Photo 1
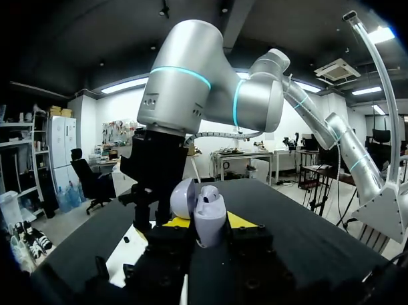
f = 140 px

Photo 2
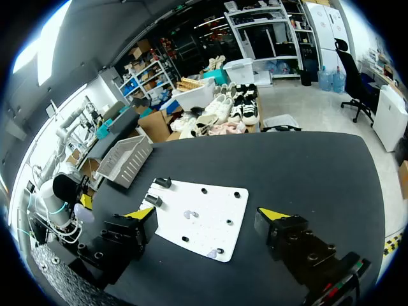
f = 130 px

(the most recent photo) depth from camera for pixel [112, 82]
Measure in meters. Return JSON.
{"estimate_m": 3.42}
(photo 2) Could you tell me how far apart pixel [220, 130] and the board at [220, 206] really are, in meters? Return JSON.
{"estimate_m": 0.55}
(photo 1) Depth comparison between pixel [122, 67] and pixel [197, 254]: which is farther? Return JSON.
{"estimate": "pixel [122, 67]"}
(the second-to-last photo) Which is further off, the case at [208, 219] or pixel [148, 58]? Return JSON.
{"estimate": "pixel [148, 58]"}
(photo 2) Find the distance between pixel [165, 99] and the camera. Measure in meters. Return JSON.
{"estimate_m": 3.20}
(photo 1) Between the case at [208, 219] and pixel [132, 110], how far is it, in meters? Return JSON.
{"estimate_m": 3.63}
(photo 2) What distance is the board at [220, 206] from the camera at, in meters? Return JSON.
{"estimate_m": 0.27}
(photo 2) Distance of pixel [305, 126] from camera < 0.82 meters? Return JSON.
{"estimate": false}
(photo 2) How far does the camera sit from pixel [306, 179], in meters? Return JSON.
{"estimate_m": 0.23}
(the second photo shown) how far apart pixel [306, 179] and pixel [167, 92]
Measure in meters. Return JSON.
{"estimate_m": 3.74}
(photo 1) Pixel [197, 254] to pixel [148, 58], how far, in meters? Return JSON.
{"estimate_m": 3.59}
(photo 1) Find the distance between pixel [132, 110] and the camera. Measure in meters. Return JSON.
{"estimate_m": 3.06}
